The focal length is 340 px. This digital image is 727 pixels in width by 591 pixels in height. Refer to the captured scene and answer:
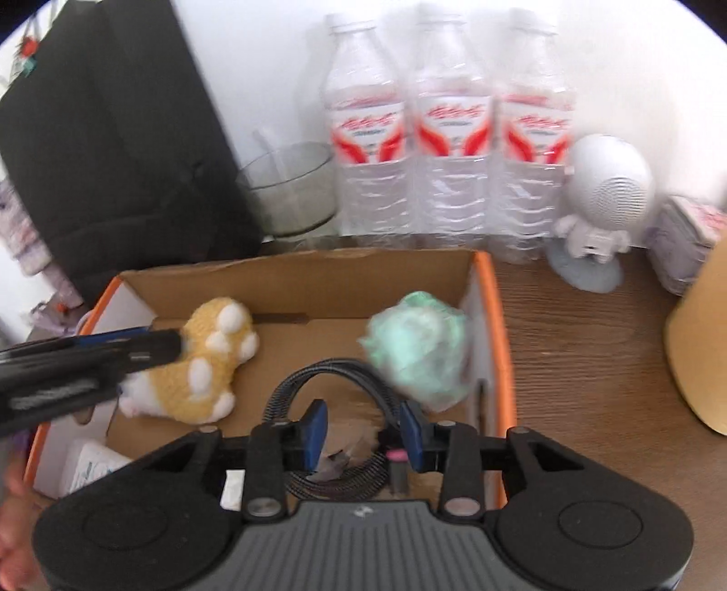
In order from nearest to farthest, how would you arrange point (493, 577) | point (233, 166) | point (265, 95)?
1. point (493, 577)
2. point (265, 95)
3. point (233, 166)

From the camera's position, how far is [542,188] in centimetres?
21.9

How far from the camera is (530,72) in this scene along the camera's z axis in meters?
0.16

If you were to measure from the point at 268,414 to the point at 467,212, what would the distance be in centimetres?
20.9

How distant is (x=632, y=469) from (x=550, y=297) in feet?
0.52

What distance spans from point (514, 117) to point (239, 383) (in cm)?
28.3

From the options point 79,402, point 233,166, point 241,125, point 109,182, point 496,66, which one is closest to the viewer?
point 79,402

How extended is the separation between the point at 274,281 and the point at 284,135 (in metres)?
0.14

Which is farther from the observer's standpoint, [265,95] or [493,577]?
[265,95]

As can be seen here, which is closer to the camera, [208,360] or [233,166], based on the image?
[208,360]

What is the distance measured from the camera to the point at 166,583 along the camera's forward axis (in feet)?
0.10

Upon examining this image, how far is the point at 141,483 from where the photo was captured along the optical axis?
54 millimetres

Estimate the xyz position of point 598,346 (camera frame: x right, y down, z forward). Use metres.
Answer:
(0.185, 0.015, 0.222)

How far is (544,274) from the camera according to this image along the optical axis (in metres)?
0.27

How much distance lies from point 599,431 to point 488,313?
12.3 cm

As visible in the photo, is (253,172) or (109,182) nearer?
(109,182)

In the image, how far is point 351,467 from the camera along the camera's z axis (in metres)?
0.20

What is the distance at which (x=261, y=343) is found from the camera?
0.887 ft

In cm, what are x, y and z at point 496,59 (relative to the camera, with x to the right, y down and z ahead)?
(9.1, -18.6, 16.6)

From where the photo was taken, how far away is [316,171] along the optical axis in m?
0.23

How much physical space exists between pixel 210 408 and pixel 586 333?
0.29 meters

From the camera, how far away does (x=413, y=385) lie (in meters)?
0.18

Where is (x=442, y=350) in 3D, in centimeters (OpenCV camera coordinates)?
(4.3, 1.3, 18.7)
